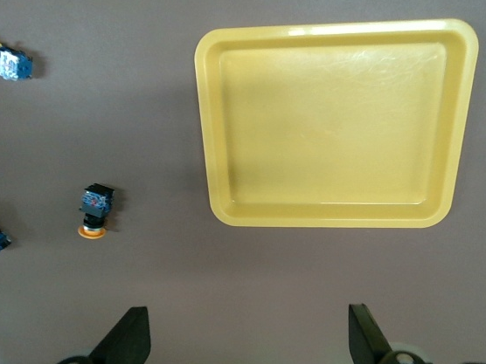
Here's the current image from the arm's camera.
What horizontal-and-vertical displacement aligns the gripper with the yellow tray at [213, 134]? 2.5 inches to the left and 3.8 inches up, roughly.
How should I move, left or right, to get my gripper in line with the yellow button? It's left for the yellow button.
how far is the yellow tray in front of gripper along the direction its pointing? Roughly 11.7 inches.
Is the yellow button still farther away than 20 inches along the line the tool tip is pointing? no
